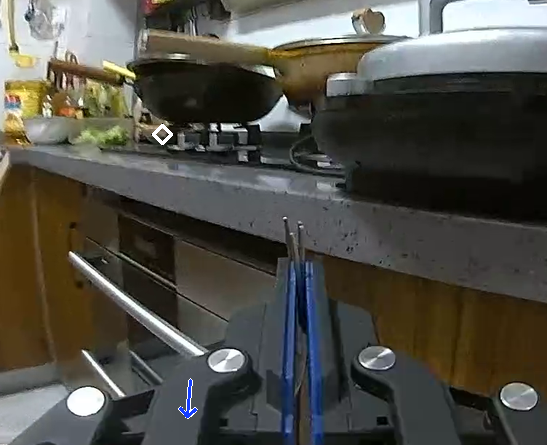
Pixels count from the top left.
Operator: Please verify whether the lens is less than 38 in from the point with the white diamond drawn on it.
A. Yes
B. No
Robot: B
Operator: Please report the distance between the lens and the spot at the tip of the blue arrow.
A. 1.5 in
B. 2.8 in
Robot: B
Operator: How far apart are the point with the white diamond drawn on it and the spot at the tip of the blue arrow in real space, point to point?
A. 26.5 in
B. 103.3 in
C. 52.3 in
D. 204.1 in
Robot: C
